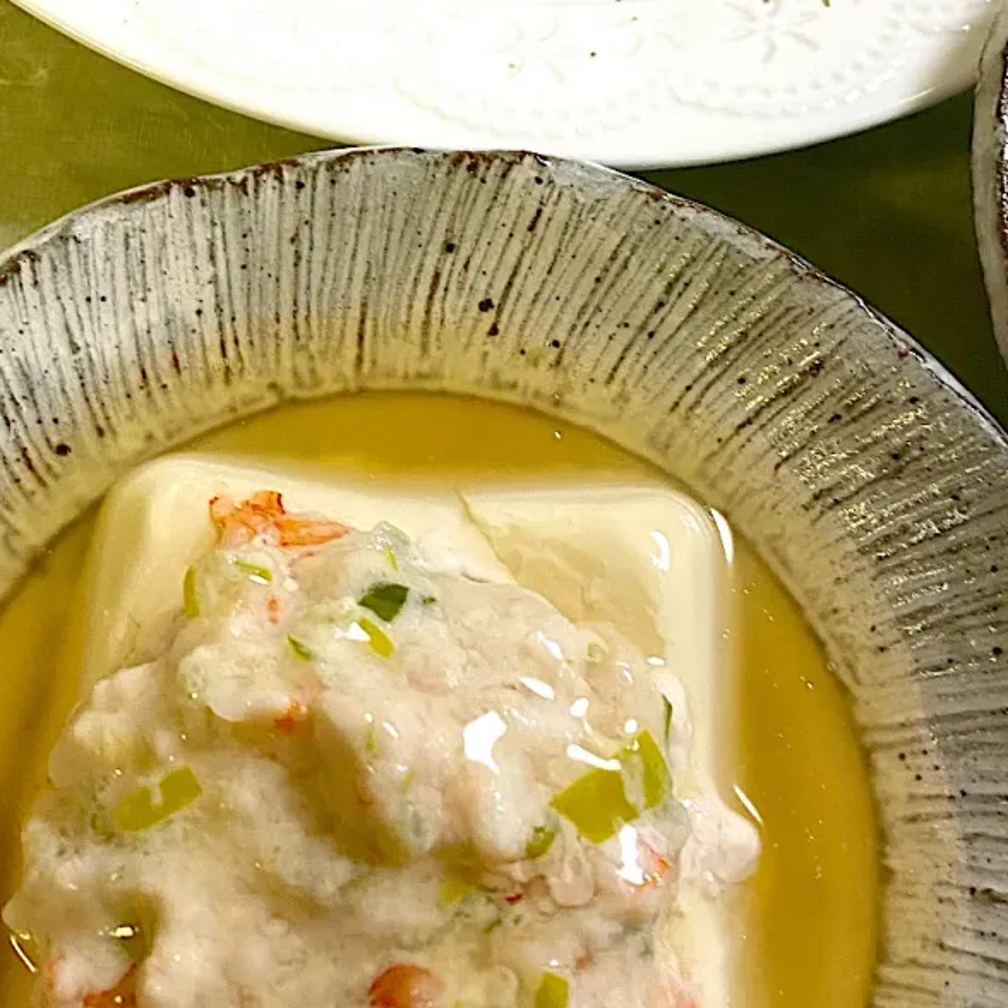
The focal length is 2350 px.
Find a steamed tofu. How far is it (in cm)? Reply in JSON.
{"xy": [484, 539], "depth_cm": 31.3}
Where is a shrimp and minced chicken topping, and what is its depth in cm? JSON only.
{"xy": [371, 888], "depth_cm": 26.8}
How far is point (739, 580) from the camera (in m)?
0.314
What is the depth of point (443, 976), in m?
0.268
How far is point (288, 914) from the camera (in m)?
0.269
